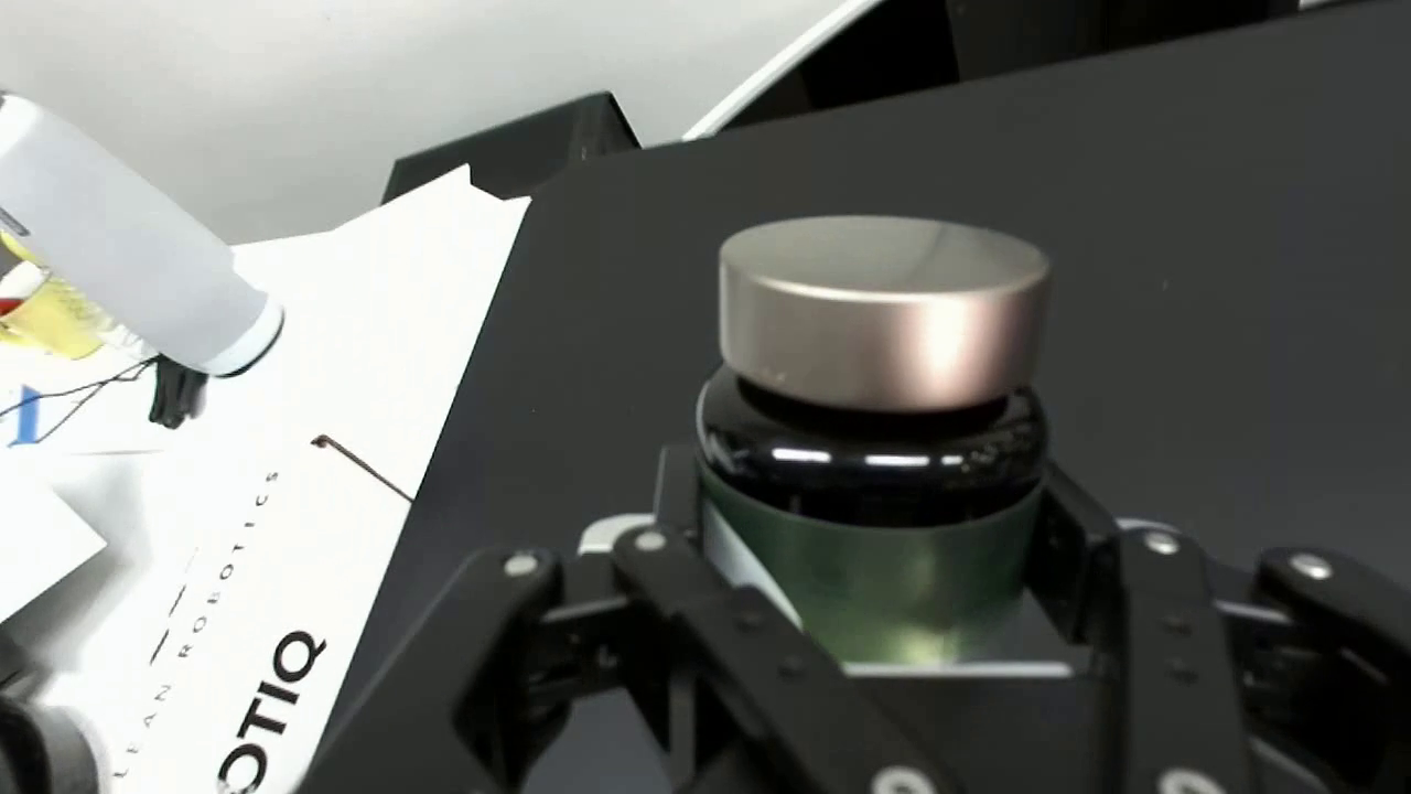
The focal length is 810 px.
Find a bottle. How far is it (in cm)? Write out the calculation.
Position in the image: (874, 428)
Edges: (696, 437), (1046, 441)
Span in pixels = sqrt((1046 - 696)^2 + (441 - 437)^2) = 350 px
Actual span: about 5.9 cm
Depth = focal length * actual span / span in pixels = 810 * 5.9 / 350 = 13.7 cm
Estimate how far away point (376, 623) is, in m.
0.516
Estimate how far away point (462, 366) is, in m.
0.655
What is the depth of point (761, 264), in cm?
13.8
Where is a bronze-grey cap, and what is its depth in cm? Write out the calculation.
Position in the image: (879, 307)
Edges: (720, 303), (1042, 324)
Span in pixels = sqrt((1042 - 720)^2 + (324 - 303)^2) = 323 px
Actual span: about 5.3 cm
Depth = focal length * actual span / span in pixels = 810 * 5.3 / 323 = 13.3 cm
